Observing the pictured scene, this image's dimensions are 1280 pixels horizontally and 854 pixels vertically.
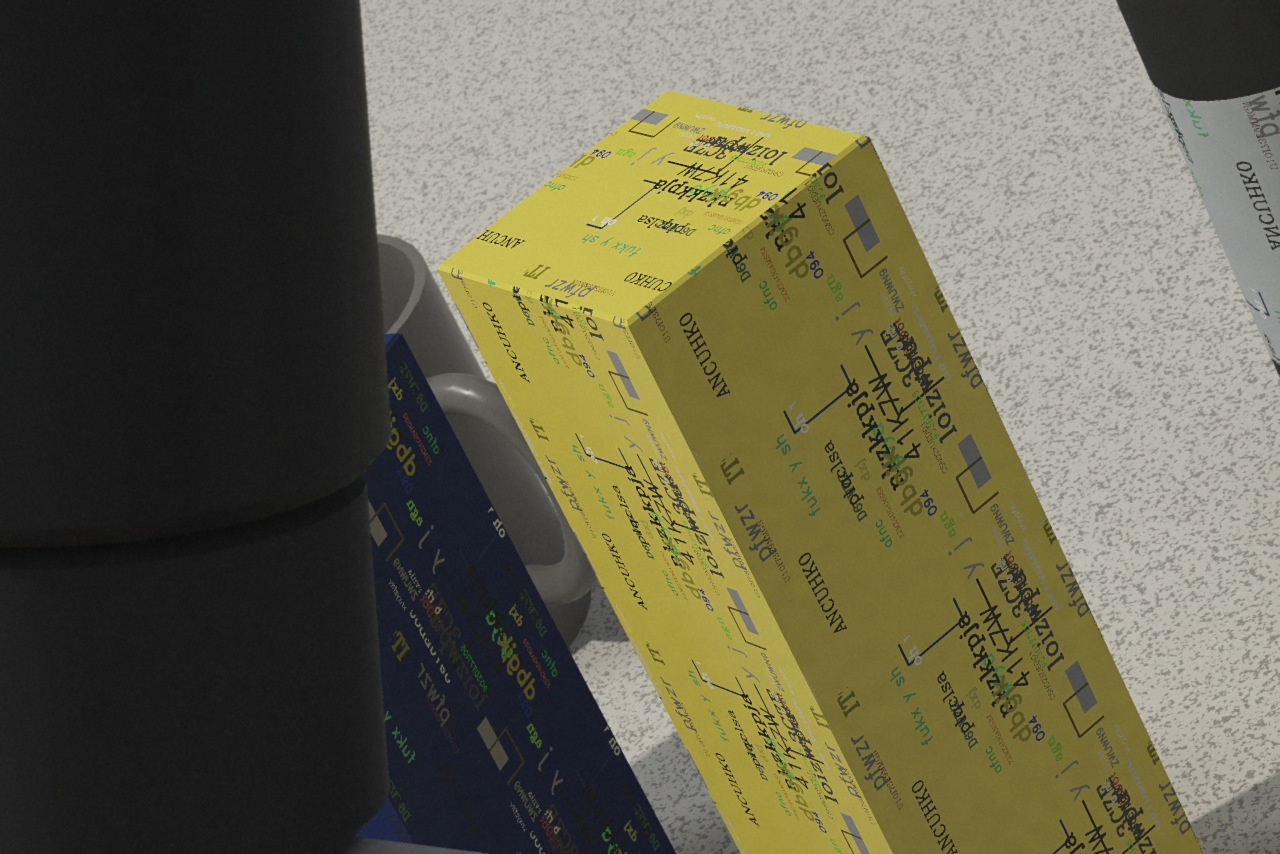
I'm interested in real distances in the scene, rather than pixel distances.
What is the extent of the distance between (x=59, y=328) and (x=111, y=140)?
0.93 inches

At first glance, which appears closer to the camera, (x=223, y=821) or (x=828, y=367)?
(x=223, y=821)

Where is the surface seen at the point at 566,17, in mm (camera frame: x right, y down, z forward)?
(-23, -127, 1606)

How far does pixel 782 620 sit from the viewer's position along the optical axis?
0.969 m

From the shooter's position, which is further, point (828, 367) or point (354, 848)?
point (828, 367)

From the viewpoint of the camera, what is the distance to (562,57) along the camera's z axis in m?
1.583

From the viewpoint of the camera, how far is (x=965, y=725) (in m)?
0.999

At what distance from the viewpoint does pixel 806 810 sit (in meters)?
1.015

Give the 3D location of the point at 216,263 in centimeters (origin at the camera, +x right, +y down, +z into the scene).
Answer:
(-5.1, -2.0, 62.1)

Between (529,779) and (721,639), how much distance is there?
11.8 centimetres

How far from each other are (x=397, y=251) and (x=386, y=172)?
0.291m

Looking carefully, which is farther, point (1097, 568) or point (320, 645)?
point (1097, 568)

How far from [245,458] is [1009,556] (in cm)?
38.8

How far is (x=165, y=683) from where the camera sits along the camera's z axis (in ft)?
2.078

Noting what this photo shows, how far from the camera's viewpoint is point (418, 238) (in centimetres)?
151.8

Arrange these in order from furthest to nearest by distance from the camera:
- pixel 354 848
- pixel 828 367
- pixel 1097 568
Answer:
pixel 1097 568 → pixel 828 367 → pixel 354 848

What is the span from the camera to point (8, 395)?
2.034 feet

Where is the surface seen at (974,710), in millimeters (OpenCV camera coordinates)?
(64, 55, 999)

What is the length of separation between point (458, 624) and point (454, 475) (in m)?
0.031

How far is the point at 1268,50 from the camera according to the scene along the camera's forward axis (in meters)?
1.113

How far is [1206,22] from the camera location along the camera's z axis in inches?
43.78

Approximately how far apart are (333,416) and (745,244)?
318 millimetres

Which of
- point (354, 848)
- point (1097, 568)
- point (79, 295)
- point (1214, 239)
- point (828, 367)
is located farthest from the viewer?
point (1214, 239)
